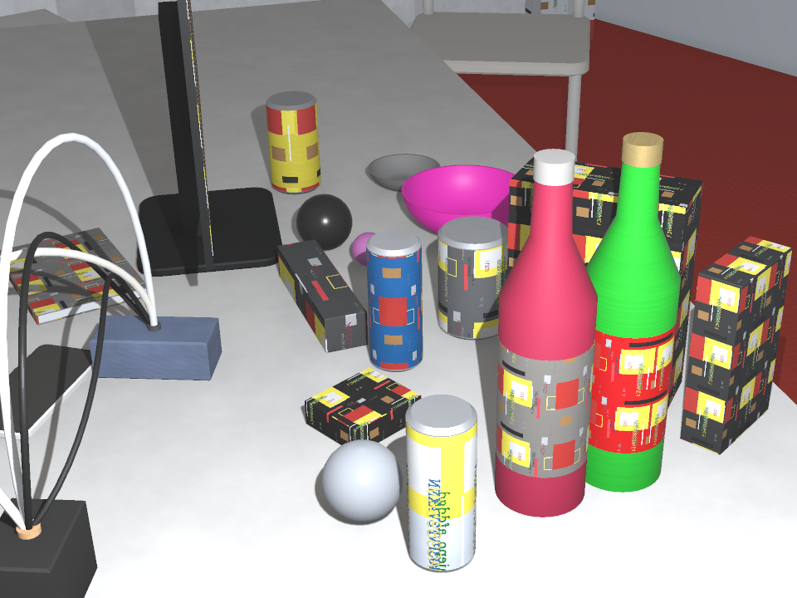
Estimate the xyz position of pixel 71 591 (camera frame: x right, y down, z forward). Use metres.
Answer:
(-0.240, 0.215, 0.884)

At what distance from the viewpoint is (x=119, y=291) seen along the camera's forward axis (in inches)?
46.58

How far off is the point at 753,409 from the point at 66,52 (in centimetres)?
152.0

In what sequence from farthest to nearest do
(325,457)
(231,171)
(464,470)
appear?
1. (231,171)
2. (325,457)
3. (464,470)

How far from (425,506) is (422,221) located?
582 mm

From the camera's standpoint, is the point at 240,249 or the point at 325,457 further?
the point at 240,249

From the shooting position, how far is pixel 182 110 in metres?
1.379

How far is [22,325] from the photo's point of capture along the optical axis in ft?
2.707

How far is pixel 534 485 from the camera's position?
38.34 inches

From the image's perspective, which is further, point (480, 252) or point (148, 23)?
point (148, 23)

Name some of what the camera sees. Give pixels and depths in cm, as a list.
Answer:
- can [441, 482]: 88.6 cm
- ball [325, 221]: 139.2 cm

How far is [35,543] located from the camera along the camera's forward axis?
864 mm

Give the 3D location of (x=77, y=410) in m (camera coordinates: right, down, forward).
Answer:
(-0.304, 0.106, 1.141)

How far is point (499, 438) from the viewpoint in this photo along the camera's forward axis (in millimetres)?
982

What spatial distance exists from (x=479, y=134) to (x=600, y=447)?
84.7cm

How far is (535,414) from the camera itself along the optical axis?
94.1 cm

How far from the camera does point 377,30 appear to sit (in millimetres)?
2259

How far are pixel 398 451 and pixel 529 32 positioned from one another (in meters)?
2.015
